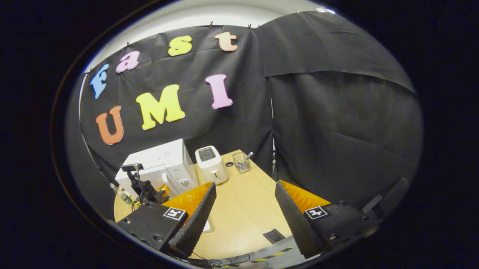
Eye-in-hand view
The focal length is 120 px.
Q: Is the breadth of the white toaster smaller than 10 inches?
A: Yes
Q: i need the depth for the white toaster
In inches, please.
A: 23.9
